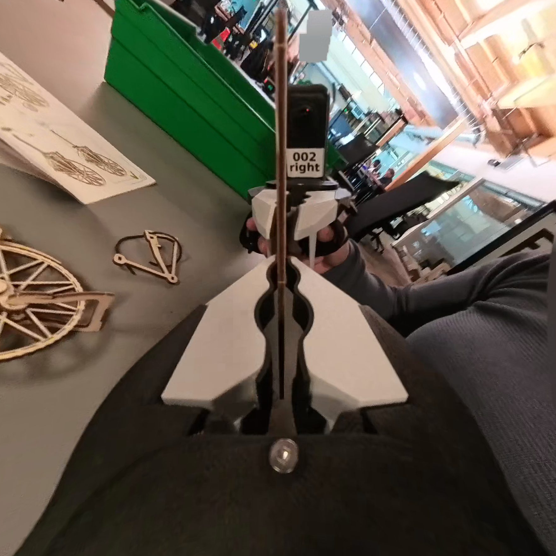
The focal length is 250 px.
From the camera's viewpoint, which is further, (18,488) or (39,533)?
(18,488)

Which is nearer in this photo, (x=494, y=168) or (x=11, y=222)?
(x=11, y=222)

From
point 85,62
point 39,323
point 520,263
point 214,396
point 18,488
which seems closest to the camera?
point 214,396

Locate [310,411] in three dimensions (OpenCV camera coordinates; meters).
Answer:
(0.028, 0.109, 0.202)

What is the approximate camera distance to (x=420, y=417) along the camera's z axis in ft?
0.19

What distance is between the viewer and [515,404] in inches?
7.69

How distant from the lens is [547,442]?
0.17m

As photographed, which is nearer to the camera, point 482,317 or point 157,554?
point 157,554

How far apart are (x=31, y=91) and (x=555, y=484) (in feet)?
1.65

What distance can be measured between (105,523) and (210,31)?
206.13 inches

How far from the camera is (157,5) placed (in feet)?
1.12

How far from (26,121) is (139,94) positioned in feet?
0.56

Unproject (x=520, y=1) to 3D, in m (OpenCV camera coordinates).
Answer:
(2.976, -3.365, 3.053)

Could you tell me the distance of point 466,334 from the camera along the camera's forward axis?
262mm

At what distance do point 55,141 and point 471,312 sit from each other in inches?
17.41

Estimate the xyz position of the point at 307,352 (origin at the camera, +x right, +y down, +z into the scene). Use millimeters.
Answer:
(10, 23, 76)

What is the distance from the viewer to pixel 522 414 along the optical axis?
188 mm

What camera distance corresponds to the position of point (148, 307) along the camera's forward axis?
17.6 centimetres

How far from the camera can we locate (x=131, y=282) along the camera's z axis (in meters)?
0.18

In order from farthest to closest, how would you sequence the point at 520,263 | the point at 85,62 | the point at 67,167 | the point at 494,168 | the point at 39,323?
the point at 494,168 > the point at 85,62 > the point at 520,263 > the point at 67,167 > the point at 39,323

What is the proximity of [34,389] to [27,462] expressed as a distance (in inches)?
1.12

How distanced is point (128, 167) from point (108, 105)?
0.11 metres

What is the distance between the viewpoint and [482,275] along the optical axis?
0.33 m
